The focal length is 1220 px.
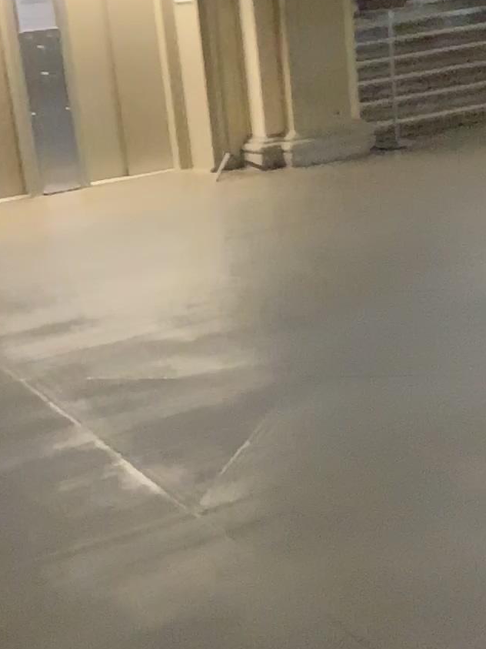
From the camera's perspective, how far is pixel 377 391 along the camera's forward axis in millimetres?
4323

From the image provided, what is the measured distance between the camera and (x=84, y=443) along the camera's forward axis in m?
4.15

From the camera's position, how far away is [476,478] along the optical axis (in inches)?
140

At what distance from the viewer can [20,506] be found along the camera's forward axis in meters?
3.70

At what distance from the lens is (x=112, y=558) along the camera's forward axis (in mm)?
3307

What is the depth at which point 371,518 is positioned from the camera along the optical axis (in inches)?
133
